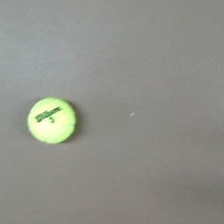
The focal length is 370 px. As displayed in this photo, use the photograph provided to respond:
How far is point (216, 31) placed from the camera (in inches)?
22.77

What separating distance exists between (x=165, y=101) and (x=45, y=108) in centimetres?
18.6

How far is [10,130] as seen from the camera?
605mm

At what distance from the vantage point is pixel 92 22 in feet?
1.93

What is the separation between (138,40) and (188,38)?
7.9cm

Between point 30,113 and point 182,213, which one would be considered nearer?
point 30,113

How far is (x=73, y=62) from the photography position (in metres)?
0.59

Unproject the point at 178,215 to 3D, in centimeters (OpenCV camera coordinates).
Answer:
(10.9, 17.1, 59.5)

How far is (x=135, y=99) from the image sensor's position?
1.937 feet

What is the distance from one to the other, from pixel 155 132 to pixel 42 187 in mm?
205

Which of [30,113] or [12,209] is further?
[12,209]

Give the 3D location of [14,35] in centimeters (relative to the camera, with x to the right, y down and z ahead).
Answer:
(-15.3, -12.0, 59.8)

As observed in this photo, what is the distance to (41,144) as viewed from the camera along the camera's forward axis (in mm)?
603

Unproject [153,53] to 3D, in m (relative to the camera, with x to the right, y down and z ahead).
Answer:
(0.066, -0.090, 0.586)

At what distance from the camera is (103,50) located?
590 millimetres

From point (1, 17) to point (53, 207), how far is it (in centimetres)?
31.3

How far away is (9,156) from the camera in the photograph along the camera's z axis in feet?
1.99

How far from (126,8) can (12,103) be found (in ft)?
0.76

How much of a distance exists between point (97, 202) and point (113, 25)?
11.18 inches

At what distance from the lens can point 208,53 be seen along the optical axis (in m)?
0.58
